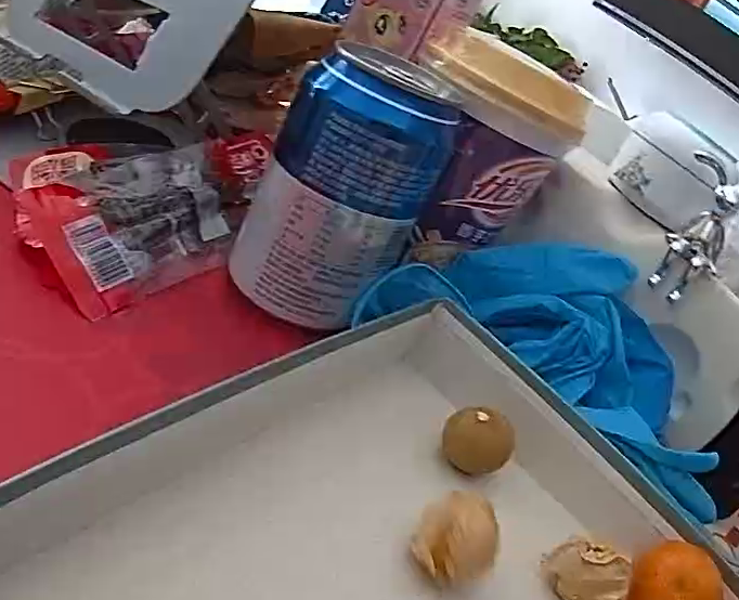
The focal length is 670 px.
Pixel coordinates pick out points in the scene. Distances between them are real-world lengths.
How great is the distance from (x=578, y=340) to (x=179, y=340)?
0.549ft

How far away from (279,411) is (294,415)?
0.01 metres

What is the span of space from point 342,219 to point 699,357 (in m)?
0.18

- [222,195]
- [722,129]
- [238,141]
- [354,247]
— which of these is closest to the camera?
[354,247]

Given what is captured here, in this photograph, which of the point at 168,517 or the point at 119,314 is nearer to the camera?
the point at 168,517

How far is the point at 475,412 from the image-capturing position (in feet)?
0.78

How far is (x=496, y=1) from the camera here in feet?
6.33

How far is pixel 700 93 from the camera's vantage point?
65.95 inches

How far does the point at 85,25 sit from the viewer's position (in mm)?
276

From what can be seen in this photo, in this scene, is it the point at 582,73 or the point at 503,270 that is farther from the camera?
the point at 582,73

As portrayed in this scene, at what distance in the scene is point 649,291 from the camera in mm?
303

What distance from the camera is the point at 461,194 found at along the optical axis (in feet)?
0.93

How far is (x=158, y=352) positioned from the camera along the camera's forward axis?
0.23 metres

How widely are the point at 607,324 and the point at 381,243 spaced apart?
0.11m

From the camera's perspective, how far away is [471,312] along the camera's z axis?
291mm

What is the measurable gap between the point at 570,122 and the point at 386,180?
0.09 metres

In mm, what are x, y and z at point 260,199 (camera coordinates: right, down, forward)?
(-42, -40, 259)

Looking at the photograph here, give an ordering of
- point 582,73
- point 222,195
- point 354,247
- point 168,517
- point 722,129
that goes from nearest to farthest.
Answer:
point 168,517 → point 354,247 → point 222,195 → point 722,129 → point 582,73

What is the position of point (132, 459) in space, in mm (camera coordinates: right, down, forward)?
(-60, 39, 157)

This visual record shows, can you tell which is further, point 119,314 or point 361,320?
point 361,320

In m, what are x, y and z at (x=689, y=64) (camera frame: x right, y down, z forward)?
(0.874, -0.701, 1.625)

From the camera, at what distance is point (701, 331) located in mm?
294

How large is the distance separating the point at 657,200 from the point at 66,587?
29.0 centimetres
